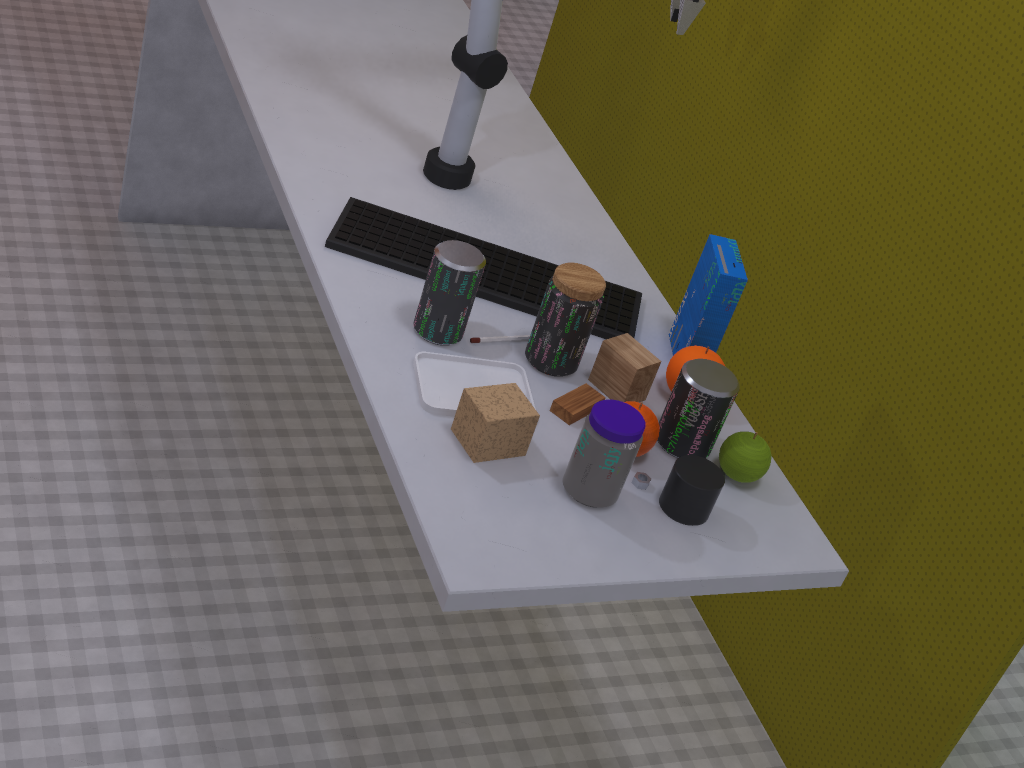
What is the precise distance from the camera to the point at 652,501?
1787 millimetres

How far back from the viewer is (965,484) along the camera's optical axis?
2.090 m

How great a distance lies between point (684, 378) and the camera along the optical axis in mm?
1821

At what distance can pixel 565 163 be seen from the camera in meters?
2.424

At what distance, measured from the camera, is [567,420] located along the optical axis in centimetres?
186.1

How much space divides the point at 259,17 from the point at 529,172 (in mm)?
563

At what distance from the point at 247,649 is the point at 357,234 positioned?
717mm

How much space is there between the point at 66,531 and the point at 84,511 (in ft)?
0.186

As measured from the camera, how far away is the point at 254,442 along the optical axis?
2749 mm

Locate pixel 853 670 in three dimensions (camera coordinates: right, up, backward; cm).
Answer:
(52.2, -43.8, -231.2)

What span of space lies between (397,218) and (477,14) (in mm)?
303

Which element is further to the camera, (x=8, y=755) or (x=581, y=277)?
(x=8, y=755)

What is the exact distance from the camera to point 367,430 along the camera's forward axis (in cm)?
286.6

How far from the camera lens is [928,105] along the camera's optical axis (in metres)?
2.163

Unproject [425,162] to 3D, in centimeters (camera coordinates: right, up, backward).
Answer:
(-12.9, 33.0, -225.8)

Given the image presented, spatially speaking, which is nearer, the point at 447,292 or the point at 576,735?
the point at 447,292
